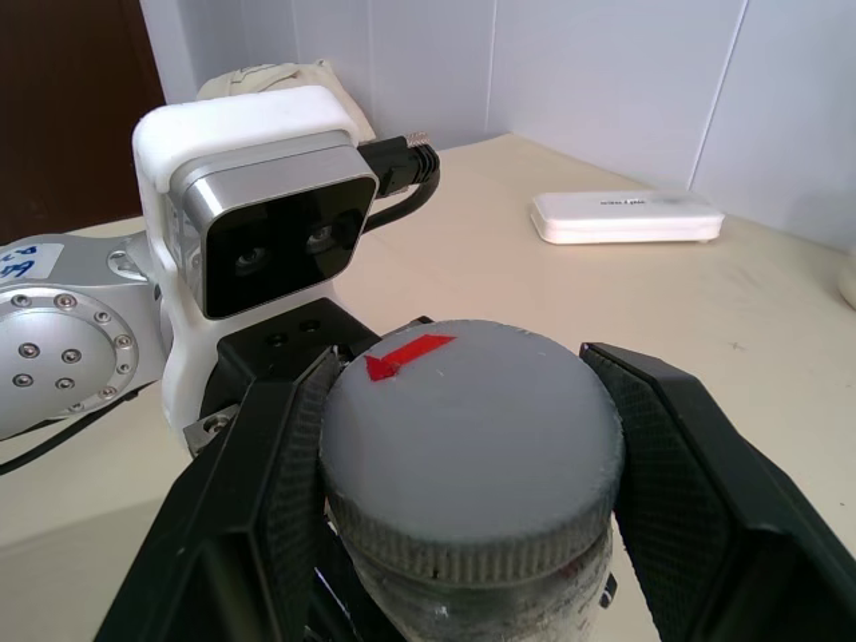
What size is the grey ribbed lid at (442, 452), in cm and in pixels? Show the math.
True size ≈ 4.5 cm
Edge pixels: (321, 452), (622, 452)
Size in pixels = 622 - 321 = 301 px
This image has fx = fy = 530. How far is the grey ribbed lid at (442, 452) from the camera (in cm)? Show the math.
Distance from the camera = focal length · true size / size in pixels = 530 · 4.5 / 301 = 7.9 cm
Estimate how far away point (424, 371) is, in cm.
9.1
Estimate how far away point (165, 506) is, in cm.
6.2
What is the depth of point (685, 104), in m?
0.617
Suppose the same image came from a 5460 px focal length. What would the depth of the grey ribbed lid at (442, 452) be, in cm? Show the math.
Distance from the camera = focal length · true size / size in pixels = 5460 · 4.5 / 301 = 81.6 cm
